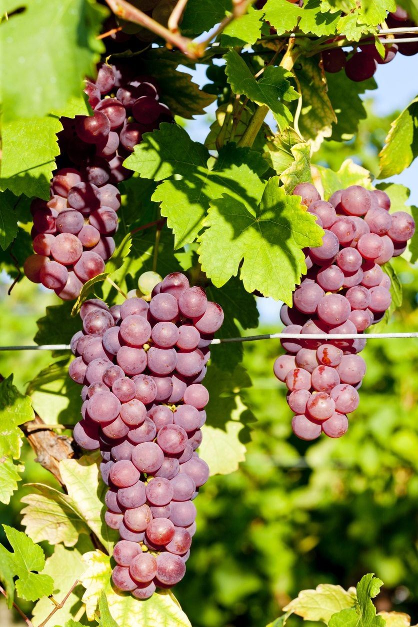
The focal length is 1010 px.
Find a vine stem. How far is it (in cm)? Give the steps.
Location: (264, 108)
Endpoints: (244, 145), (294, 40)
Span in the image = sqrt((294 - 244)**2 + (145 - 40)**2) = 116 px
Physical span ~ 7.0 cm
Depth = focal length * physical span / span in the image = 1010 * 7.0 / 116 = 60.9 cm
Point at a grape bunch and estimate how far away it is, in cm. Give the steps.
Location: (147, 423)
Endpoints: (147, 596), (154, 288)
Span in the image = sqrt((154 - 147)**2 + (596 - 288)**2) = 308 px
Physical span ~ 17.1 cm
Depth = focal length * physical span / span in the image = 1010 * 17.1 / 308 = 56.1 cm
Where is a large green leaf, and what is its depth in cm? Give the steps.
Location: (259, 242)
Endpoints: (200, 248), (322, 234)
Span in the image = sqrt((322 - 200)**2 + (248 - 234)**2) = 123 px
Physical span ~ 6.8 cm
Depth = focal length * physical span / span in the image = 1010 * 6.8 / 123 = 55.8 cm
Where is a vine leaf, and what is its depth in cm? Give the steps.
Location: (194, 177)
Endpoints: (124, 163), (262, 188)
Span in the image = sqrt((262 - 124)**2 + (188 - 163)**2) = 140 px
Physical span ~ 8.1 cm
Depth = focal length * physical span / span in the image = 1010 * 8.1 / 140 = 58.4 cm
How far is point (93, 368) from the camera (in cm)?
56.1
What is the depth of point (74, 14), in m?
0.45
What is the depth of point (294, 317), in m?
0.61
